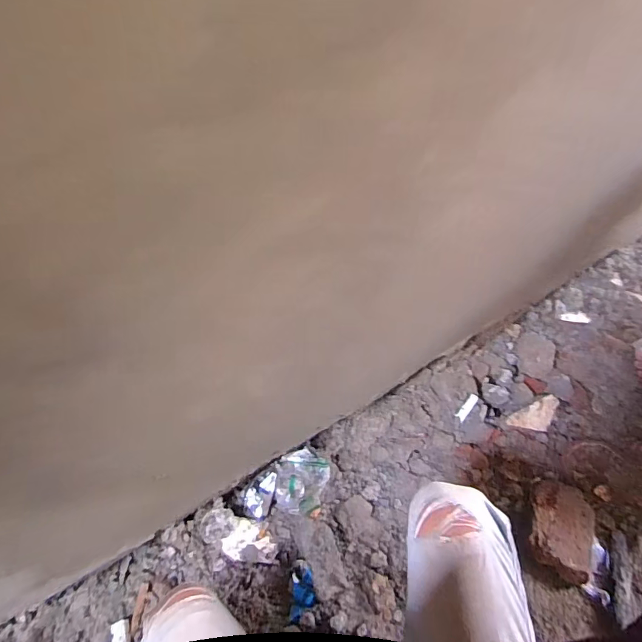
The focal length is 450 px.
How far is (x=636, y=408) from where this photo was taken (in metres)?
1.032

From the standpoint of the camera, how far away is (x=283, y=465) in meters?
0.897

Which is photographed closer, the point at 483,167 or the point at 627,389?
the point at 483,167

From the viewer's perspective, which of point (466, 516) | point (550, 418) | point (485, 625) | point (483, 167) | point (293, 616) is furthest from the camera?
point (550, 418)

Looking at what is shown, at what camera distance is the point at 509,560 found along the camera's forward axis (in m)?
0.585

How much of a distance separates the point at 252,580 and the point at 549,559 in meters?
0.551

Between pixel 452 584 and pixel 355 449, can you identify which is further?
pixel 355 449

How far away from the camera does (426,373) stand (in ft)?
3.267

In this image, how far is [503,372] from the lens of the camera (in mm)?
1065

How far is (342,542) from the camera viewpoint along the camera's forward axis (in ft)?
2.858

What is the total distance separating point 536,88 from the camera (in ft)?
1.311

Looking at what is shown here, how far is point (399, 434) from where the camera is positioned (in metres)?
0.948

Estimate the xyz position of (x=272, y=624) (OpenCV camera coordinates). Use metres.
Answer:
(-0.088, 0.547, 0.817)

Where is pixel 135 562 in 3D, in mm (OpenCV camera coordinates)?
(-353, 459, 860)

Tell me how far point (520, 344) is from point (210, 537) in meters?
0.834

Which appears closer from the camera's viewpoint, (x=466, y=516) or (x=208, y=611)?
(x=466, y=516)

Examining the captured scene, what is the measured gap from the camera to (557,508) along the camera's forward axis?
0.882m

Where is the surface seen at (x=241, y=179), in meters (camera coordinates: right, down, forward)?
(-0.049, -0.088, 0.282)

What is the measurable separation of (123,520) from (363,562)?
451 millimetres

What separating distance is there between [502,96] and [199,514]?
0.861 metres

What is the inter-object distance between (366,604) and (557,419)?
569 mm

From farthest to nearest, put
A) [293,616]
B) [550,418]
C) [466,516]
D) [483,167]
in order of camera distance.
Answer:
[550,418] > [293,616] > [466,516] > [483,167]

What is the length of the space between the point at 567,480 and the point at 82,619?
96.6 cm
